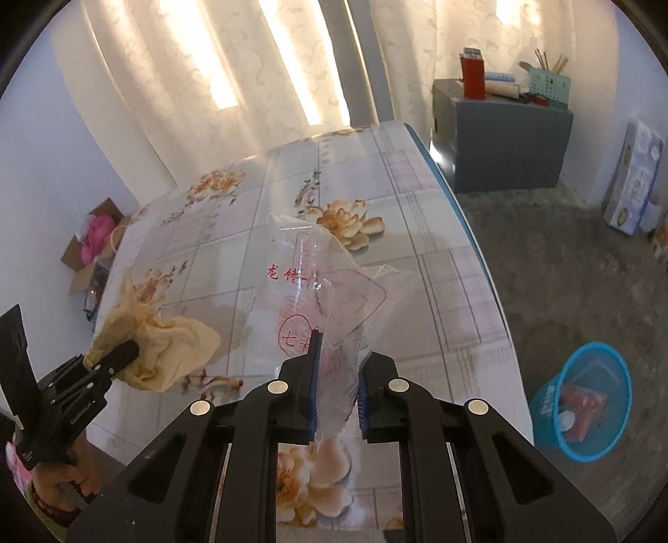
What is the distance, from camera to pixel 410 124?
808 mm

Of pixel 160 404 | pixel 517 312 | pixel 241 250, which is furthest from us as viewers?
pixel 517 312

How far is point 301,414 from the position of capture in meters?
0.065

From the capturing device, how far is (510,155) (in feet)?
2.258

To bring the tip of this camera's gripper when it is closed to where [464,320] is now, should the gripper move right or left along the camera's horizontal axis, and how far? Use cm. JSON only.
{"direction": "right", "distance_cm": 7.8}

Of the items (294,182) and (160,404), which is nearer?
(160,404)

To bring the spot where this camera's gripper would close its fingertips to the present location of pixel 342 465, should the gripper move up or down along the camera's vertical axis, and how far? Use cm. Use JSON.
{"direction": "down", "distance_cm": 6.8}

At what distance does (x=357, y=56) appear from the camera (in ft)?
1.989

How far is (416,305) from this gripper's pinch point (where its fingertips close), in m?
0.060

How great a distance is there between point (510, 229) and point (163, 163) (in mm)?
1482

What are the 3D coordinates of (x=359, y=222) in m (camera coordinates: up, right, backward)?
(0.045, 0.018, -0.214)

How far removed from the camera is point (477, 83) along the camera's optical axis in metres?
0.534

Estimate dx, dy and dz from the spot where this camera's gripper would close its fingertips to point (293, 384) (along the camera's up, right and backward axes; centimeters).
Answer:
(0.1, -1.6, 5.2)

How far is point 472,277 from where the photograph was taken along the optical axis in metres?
0.162

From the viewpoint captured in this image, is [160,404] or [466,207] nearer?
[160,404]

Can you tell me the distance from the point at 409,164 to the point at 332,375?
0.234 meters

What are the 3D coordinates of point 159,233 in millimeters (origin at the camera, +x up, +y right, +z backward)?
(60, -257, -297)

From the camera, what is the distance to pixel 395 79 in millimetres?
669

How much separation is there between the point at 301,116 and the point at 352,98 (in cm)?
21.3

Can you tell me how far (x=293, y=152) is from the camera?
1.034 feet

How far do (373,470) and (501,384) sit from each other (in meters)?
0.087

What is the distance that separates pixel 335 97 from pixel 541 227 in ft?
2.920

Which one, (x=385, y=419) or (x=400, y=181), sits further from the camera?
(x=400, y=181)

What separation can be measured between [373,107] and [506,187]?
0.590m

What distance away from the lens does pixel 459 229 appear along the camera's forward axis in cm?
18.9

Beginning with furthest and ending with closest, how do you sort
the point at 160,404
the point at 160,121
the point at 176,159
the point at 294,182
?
the point at 176,159 > the point at 160,121 > the point at 294,182 > the point at 160,404

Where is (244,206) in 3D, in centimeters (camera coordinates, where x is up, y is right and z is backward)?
(7.8, -10.8, -26.9)
